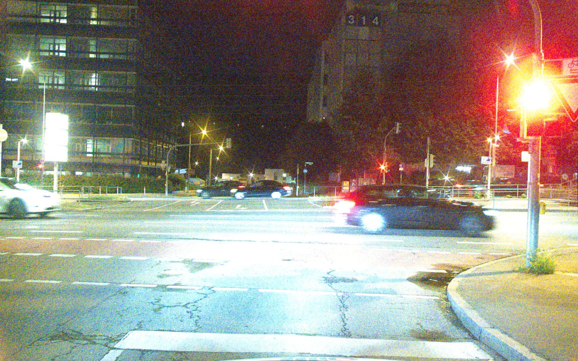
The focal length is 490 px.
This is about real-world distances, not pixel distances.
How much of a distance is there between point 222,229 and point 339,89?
172 ft

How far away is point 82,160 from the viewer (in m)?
58.9

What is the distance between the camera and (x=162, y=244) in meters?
11.4

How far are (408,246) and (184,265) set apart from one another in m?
6.03

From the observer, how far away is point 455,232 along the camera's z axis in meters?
14.5

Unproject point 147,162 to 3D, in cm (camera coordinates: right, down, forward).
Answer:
(-1957, -186, 6500)

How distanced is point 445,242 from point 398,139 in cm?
5043

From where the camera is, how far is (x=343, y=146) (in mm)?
52367

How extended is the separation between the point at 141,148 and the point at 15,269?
5407cm

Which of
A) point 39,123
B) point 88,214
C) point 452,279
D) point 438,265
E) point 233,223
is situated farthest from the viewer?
point 39,123

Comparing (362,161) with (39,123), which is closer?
(362,161)

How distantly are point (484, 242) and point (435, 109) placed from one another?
141ft

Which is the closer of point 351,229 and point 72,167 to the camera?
point 351,229

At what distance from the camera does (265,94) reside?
3121cm

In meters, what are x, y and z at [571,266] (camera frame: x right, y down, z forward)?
(5.07, 1.56, 8.88)

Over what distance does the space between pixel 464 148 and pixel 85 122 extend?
44.1 metres

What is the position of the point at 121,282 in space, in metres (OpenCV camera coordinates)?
(-2.53, 1.47, 7.12)

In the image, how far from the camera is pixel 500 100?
5107cm

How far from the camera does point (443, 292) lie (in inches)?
281

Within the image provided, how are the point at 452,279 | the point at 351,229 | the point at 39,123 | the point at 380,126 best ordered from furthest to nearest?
the point at 39,123 > the point at 380,126 > the point at 351,229 > the point at 452,279

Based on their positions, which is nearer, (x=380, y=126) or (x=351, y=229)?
(x=351, y=229)

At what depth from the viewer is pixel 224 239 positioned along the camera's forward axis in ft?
41.7

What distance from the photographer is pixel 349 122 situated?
5385cm
